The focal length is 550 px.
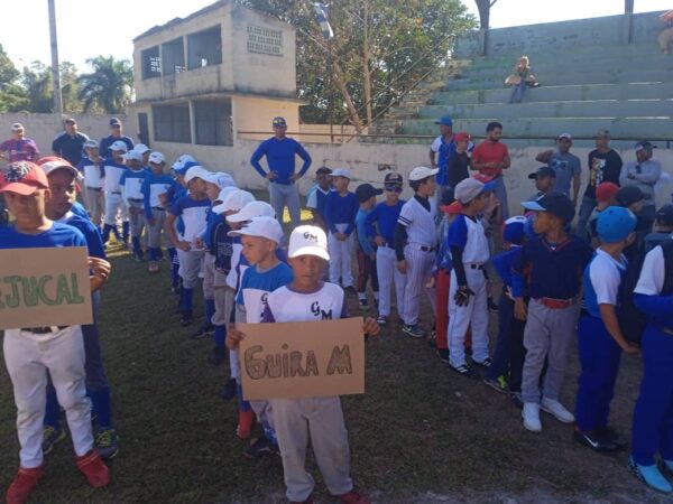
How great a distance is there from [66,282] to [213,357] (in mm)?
2382

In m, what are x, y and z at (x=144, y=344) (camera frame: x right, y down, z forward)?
(-2.03, 0.98, 5.80)

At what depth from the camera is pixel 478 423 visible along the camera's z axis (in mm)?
4242

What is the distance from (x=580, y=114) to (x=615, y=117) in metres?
0.77

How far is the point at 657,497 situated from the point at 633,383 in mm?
1722

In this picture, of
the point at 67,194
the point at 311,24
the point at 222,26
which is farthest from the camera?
the point at 311,24

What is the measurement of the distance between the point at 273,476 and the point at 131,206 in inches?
245

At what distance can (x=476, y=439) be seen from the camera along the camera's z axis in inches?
158

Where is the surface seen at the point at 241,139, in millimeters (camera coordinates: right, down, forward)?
(-3403, -4047, 19703)

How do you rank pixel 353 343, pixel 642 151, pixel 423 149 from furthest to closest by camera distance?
1. pixel 423 149
2. pixel 642 151
3. pixel 353 343

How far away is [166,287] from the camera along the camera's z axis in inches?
306

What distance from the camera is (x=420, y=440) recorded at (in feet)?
13.1

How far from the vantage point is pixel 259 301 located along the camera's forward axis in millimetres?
3465

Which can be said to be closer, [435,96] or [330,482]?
[330,482]

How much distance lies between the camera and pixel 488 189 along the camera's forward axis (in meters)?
4.97

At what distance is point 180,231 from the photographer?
20.5 feet

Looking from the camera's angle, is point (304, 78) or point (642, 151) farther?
point (304, 78)

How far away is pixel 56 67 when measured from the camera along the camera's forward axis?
19453 millimetres

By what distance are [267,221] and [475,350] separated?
106 inches

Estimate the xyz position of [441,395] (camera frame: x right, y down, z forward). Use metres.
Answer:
(0.89, 1.23, 4.68)

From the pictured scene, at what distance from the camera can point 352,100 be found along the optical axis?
95.5ft

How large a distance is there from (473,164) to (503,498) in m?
6.32
